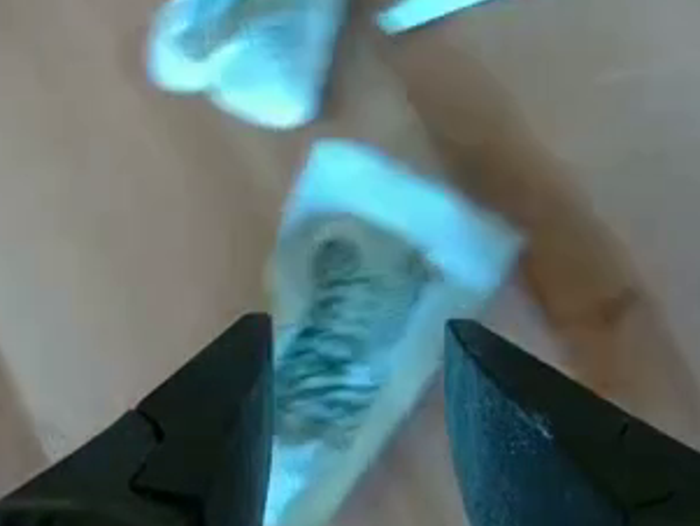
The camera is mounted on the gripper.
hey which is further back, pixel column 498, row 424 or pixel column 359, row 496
Pixel column 359, row 496 is further away.

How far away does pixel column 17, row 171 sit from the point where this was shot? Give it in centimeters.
The camera is 13.9 cm from pixel column 17, row 171.

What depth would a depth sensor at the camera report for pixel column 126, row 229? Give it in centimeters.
I'd estimate 13.5 cm.

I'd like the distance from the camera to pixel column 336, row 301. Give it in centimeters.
12.1 cm, roughly.

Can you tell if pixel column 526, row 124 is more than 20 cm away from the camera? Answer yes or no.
no

